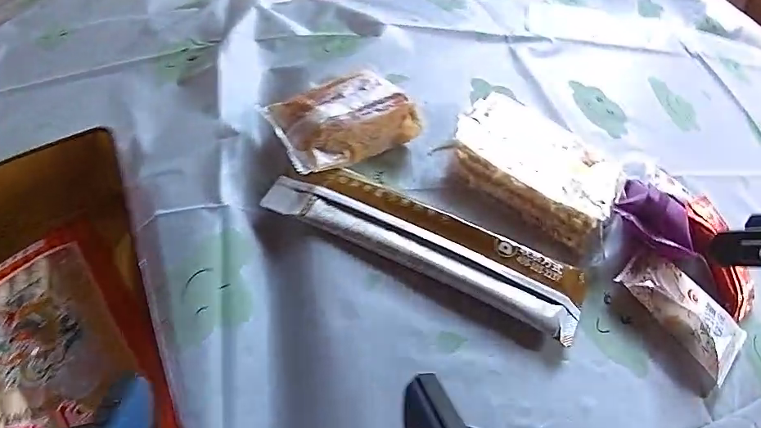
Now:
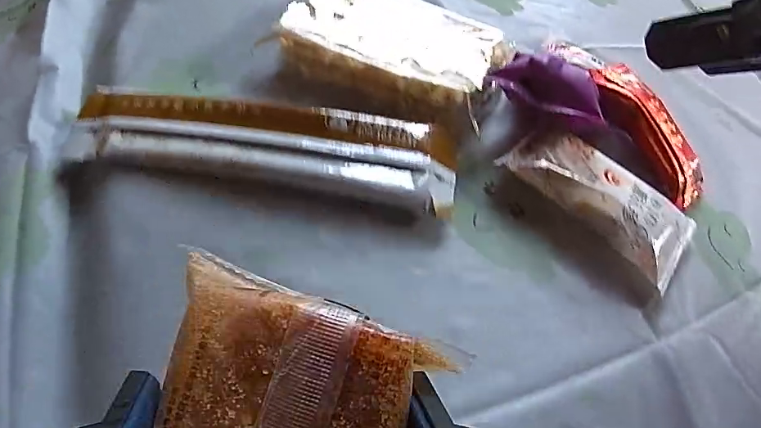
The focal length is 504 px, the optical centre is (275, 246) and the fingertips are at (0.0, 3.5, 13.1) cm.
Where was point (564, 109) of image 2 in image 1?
[667, 241]
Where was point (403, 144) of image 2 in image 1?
[549, 278]
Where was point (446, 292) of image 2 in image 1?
[578, 378]
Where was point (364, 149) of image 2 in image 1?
[522, 277]
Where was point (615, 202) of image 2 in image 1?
[695, 317]
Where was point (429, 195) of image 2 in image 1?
[559, 326]
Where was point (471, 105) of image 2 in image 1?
[601, 230]
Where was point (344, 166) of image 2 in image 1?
[508, 288]
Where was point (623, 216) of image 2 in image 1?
[700, 328]
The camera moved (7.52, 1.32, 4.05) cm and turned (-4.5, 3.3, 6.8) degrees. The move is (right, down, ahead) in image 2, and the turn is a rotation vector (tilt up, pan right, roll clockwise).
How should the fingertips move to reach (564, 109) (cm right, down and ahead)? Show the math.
In image 1: (667, 241)
Lens distortion: too large to triangulate
Estimated depth ~ 18.1 cm
Right of the camera ~ 12.1 cm
Down from the camera ~ -5.8 cm
Offset = (right, down, depth) - fingertips = (12.1, -5.8, 18.1) - (0.0, 3.5, 13.1) = (12.1, -9.3, 5.0) cm
If I closed now, would that point be between the fingertips? no
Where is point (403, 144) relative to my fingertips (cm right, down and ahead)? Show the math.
In image 1: (549, 278)
Lens distortion: too large to triangulate
Estimated depth ~ 18.8 cm
Right of the camera ~ 5.0 cm
Down from the camera ~ -4.0 cm
Offset = (right, down, depth) - fingertips = (5.0, -4.0, 18.8) - (0.0, 3.5, 13.1) = (5.0, -7.5, 5.7) cm
If I closed now, would that point be between the fingertips? no
